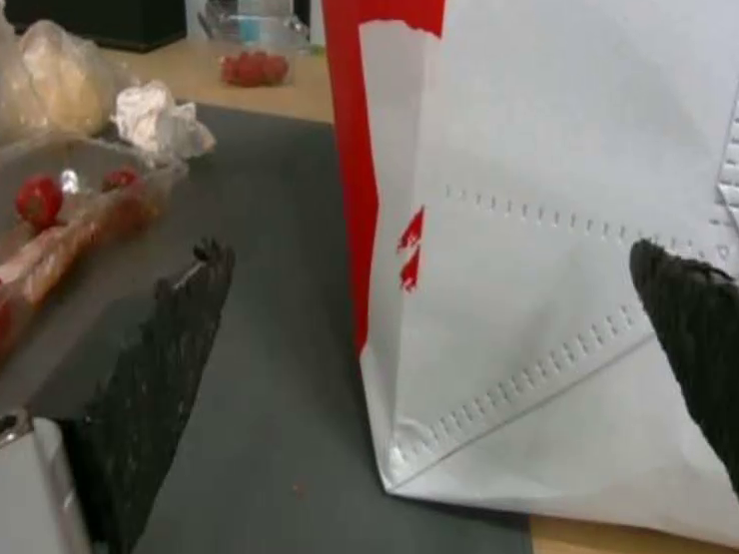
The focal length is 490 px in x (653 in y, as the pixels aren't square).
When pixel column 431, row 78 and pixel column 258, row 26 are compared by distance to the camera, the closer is pixel column 431, row 78.
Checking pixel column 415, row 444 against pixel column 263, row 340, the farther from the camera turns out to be pixel column 263, row 340.
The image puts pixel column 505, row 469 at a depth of 18.6 cm.
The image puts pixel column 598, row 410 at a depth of 16.8 cm.
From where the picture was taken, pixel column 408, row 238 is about 16.7 cm away.
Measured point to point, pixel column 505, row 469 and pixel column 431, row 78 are 11.3 cm apart.
